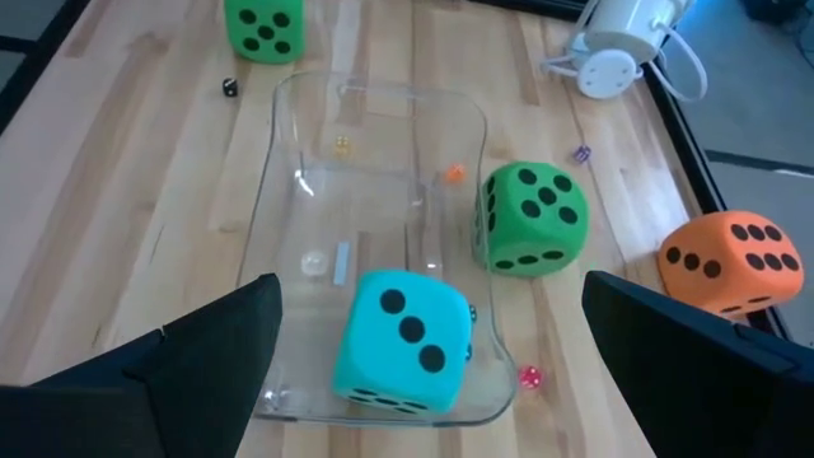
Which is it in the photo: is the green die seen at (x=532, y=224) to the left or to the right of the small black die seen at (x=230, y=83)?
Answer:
right
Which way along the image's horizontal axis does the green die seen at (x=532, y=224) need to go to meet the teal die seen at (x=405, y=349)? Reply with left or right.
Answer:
left
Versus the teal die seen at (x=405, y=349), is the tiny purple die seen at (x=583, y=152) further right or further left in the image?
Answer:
right
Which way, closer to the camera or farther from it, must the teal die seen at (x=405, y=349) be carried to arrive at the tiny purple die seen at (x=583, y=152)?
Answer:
farther
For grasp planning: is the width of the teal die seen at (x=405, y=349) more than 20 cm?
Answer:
no
